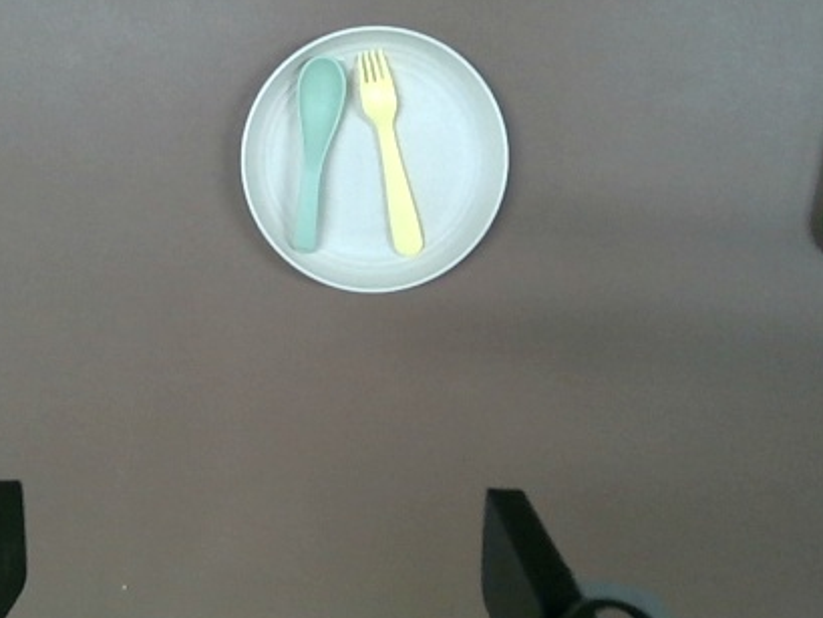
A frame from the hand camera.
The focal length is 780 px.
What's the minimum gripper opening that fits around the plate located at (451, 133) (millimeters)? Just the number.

202

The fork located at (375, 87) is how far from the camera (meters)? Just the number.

0.586

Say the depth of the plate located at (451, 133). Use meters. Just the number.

0.598

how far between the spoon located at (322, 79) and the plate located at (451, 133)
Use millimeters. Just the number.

107

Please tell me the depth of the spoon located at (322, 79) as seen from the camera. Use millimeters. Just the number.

583

